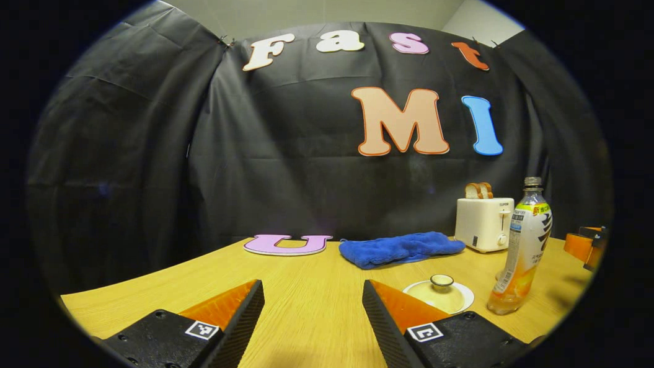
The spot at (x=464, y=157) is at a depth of 68 cm.
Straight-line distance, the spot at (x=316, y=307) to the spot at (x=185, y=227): 78 cm.
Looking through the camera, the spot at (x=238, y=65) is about 86 cm away.
